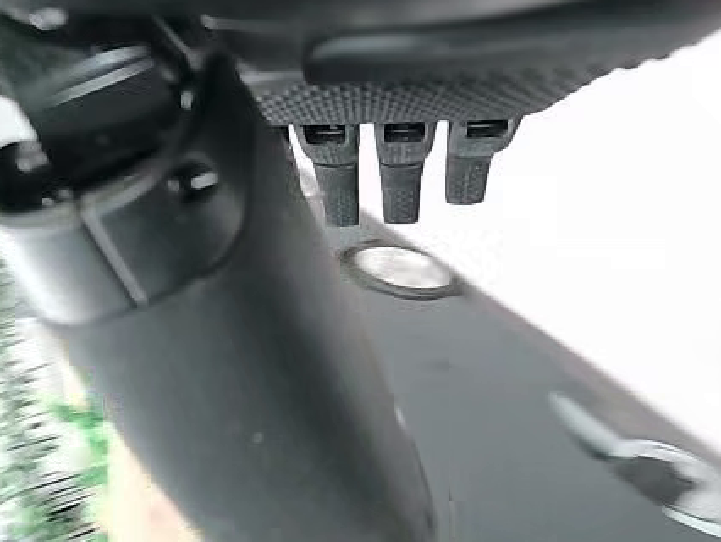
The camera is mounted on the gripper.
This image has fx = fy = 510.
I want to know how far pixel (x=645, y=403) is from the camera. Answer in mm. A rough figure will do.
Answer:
633
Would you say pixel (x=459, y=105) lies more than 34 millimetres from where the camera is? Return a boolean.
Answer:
true
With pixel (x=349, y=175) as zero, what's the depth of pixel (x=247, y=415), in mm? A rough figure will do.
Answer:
-84
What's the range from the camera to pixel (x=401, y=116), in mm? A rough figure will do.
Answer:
87
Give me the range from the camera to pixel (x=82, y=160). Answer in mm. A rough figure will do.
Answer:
49
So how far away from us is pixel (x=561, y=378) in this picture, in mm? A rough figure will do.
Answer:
685
